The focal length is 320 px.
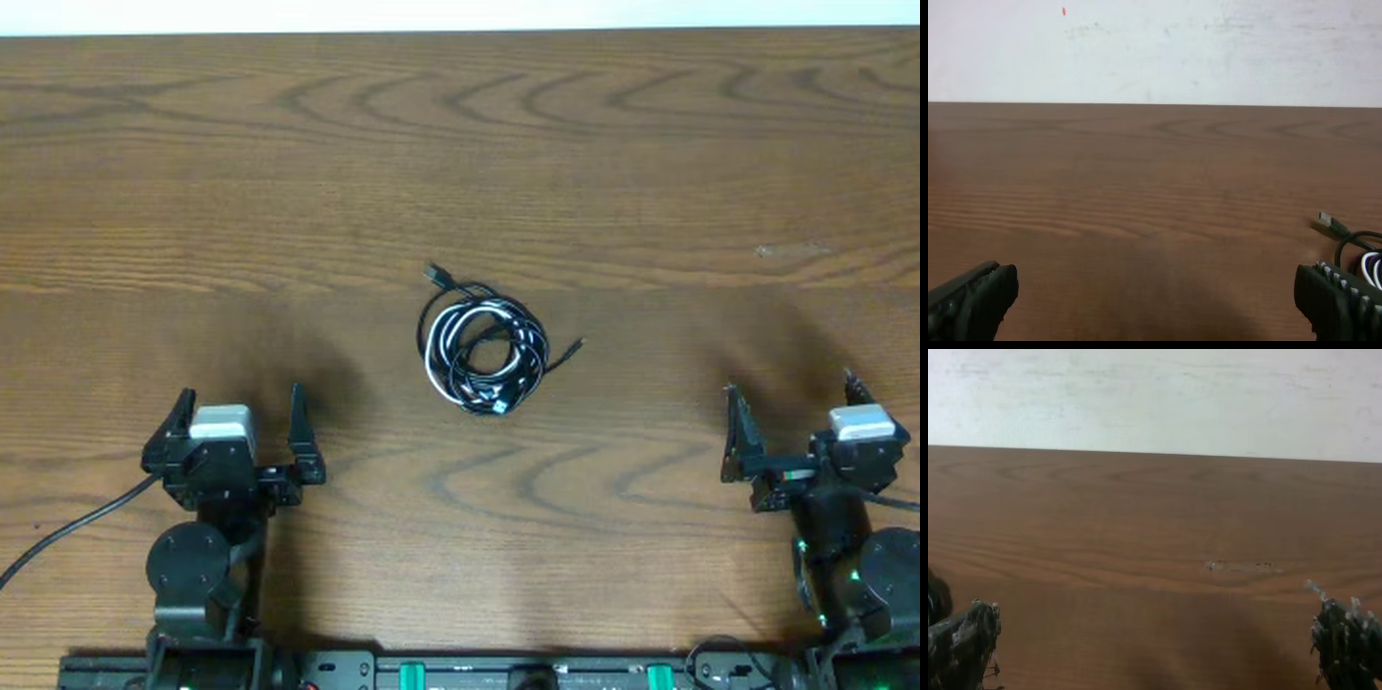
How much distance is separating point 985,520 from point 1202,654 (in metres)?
0.331

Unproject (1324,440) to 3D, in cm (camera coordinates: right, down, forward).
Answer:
(29.9, -14.0, 56.9)

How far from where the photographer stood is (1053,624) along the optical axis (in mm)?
287

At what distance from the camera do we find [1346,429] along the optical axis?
21.85 inches

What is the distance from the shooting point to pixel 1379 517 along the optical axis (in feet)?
1.415

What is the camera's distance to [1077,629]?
282 millimetres

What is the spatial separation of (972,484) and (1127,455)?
10.58 inches

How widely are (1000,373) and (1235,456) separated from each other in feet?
1.474

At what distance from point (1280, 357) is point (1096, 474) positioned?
1.146 ft

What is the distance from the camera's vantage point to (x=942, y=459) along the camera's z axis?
0.595 meters

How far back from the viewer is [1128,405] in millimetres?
569

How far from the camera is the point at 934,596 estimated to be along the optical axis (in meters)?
0.299

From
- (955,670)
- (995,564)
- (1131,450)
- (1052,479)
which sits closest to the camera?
(955,670)

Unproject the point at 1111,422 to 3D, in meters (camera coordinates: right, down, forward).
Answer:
(-0.082, -0.179, 0.589)

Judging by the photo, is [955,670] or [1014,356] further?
[1014,356]

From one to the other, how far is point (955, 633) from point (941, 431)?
0.705m

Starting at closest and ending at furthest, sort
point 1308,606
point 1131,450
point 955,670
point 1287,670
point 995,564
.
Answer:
point 955,670, point 1287,670, point 1308,606, point 995,564, point 1131,450

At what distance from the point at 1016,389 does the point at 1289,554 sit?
1.740 feet

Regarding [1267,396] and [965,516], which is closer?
[965,516]

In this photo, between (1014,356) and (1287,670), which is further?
(1014,356)

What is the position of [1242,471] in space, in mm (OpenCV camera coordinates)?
(149, -83, 550)

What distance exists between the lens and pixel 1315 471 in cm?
55.1

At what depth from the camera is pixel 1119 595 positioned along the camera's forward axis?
31.6 centimetres
